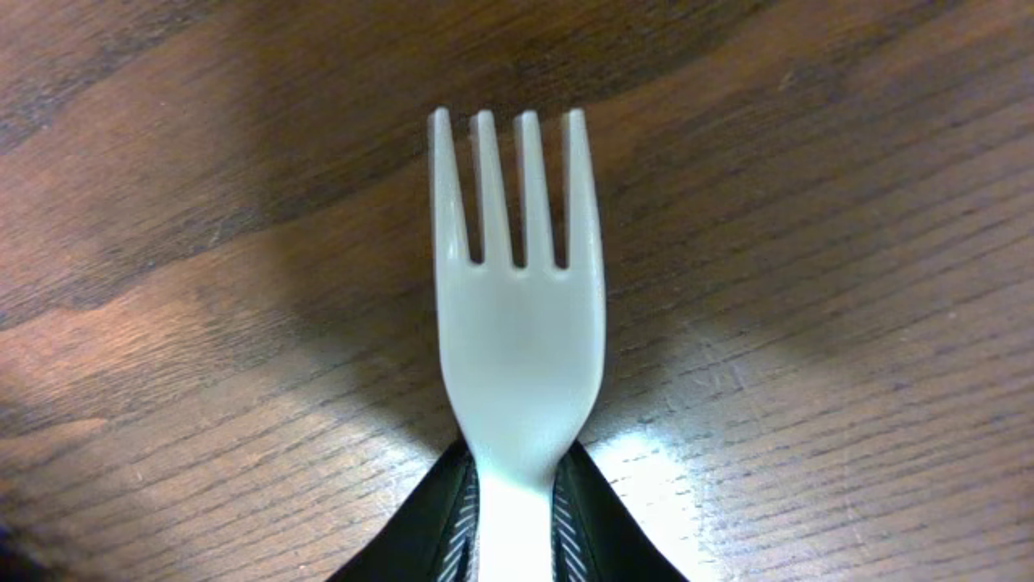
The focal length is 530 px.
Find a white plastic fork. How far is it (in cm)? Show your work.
Position in the image: (522, 314)
Edges: (439, 347), (602, 340)
Size in the image = sqrt((602 - 439)**2 + (347 - 340)**2) = 163 px
Actual size ~ 2.7 cm
Depth = focal length * actual size / size in the image = 530 * 2.7 / 163 = 8.8 cm
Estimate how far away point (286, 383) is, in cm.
9.3
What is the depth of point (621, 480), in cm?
9.7
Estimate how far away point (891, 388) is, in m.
0.086
